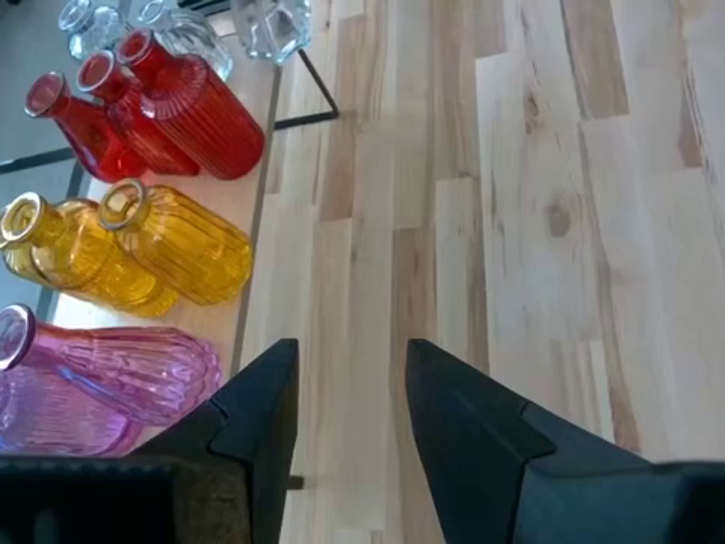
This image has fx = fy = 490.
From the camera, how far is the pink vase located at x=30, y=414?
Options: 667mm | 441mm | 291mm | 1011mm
291mm
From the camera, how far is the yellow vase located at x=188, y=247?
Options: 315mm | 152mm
315mm
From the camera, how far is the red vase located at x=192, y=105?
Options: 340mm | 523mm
340mm
